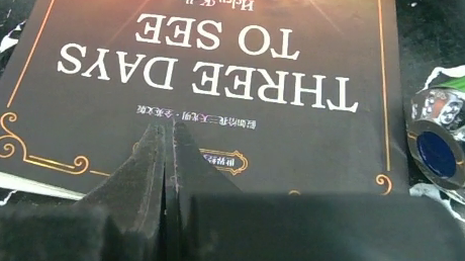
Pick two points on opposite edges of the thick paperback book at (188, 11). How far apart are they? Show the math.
Physical span ≈ 15.1 cm
Edge pixels: (30, 14), (394, 9)
Span in the image = sqrt((394 - 30)^2 + (14 - 9)^2) = 364 px
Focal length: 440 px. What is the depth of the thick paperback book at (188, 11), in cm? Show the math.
Distance = focal length * physical span / span in the image = 440 * 15.1 / 364 = 18.3 cm
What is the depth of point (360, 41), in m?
0.171
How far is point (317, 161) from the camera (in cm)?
14.9
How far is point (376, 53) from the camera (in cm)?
16.8
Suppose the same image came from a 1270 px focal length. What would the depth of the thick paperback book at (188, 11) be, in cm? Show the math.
Distance = focal length * physical span / span in the image = 1270 * 15.1 / 364 = 52.7 cm
